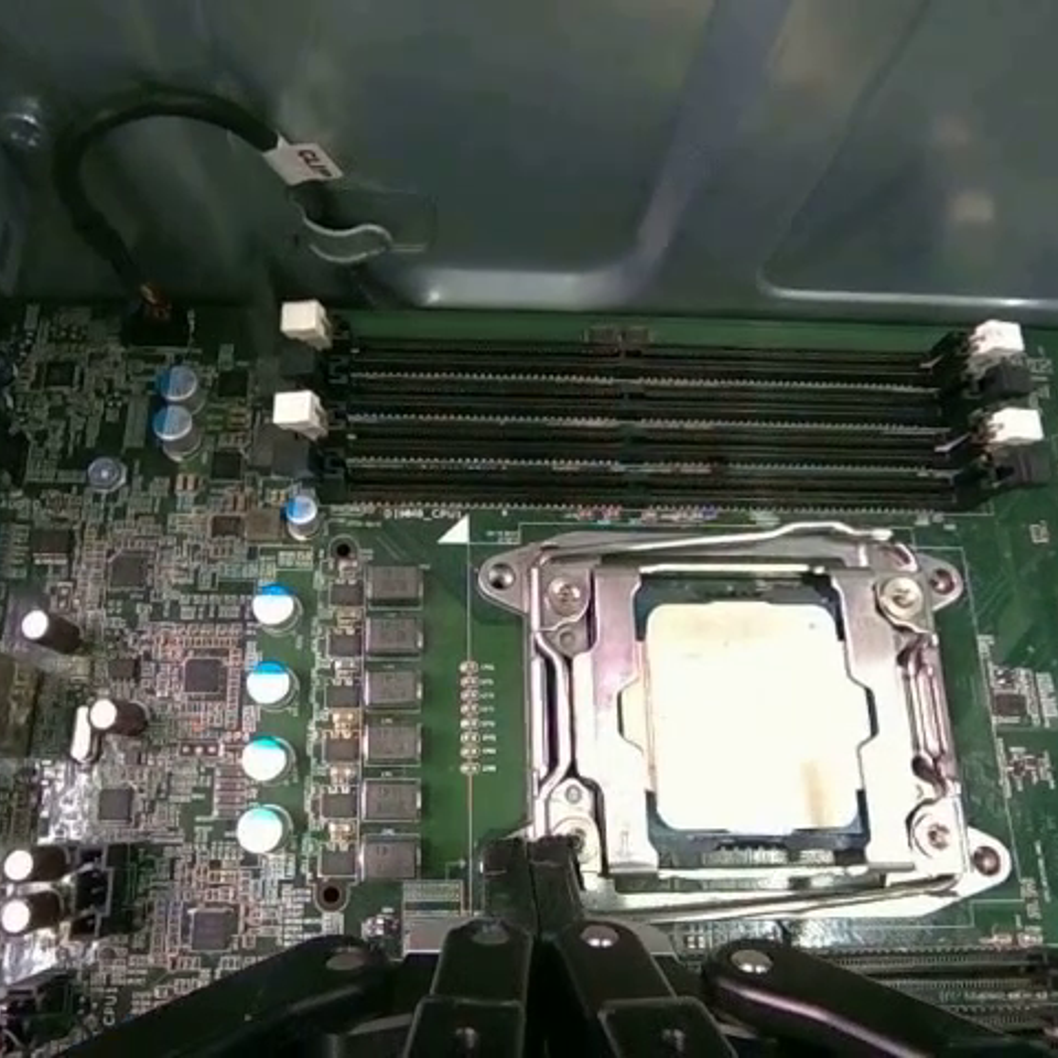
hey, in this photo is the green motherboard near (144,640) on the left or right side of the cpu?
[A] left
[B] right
[A]
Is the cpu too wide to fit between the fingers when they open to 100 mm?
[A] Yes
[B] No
[B]
